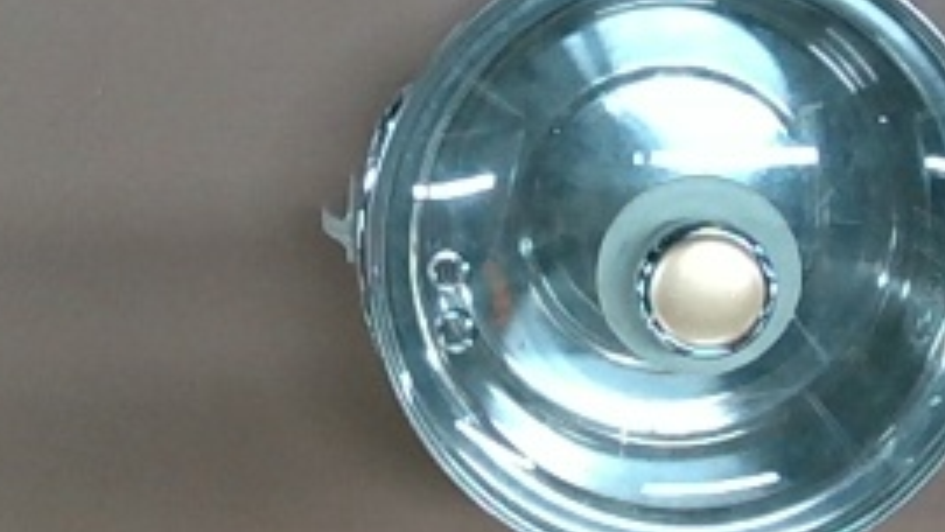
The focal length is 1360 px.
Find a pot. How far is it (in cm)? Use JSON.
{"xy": [677, 229], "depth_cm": 44.8}
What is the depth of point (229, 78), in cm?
61.9
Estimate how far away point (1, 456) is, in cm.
63.6
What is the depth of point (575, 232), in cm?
58.0
